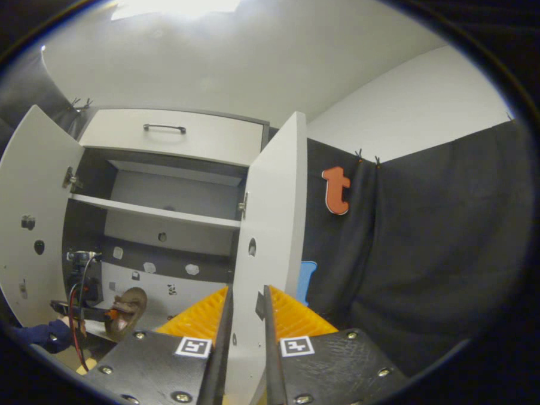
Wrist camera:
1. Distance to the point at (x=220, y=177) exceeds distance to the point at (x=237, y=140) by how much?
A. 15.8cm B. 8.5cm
A
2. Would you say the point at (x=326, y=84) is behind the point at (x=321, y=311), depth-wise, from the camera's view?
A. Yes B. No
A
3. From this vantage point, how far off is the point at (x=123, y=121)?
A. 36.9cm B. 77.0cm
A
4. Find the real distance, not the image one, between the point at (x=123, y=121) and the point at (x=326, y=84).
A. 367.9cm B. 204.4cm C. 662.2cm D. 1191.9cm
B
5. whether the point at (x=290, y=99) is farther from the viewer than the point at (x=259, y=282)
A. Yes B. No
A
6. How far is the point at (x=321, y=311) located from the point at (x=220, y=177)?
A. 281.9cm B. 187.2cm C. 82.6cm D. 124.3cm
C
